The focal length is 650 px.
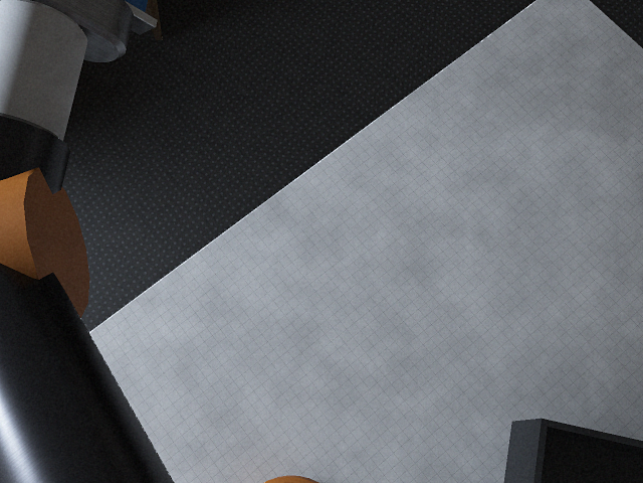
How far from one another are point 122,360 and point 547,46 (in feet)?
1.792

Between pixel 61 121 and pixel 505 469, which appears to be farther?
pixel 505 469

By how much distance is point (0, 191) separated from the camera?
1.007ft

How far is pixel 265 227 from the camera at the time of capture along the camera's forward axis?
64.8cm

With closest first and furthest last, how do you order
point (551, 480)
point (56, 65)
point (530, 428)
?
1. point (56, 65)
2. point (530, 428)
3. point (551, 480)

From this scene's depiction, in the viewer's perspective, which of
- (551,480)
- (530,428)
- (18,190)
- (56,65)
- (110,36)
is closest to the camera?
(18,190)

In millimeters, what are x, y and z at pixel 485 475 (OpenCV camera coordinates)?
(146, 207, 576)

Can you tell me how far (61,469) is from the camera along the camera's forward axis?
0.231m

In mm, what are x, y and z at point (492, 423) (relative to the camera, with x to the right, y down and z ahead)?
(155, 165, 589)

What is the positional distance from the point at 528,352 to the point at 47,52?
47.5 cm

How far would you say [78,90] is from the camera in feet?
4.655

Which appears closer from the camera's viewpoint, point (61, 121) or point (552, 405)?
point (61, 121)

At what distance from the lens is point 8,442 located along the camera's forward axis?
0.791 feet

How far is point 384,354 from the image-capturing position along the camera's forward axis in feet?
1.997

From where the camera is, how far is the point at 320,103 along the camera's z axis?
4.584ft

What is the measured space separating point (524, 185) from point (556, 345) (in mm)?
161

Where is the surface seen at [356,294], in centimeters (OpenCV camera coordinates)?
(3.3, 5.1, 62.6)

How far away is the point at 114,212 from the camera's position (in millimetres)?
1334

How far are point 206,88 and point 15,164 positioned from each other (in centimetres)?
113.7

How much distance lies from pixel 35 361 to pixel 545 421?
15.26 inches

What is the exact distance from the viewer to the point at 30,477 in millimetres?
232

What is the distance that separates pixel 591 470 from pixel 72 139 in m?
1.194

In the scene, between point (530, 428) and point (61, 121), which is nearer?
point (61, 121)
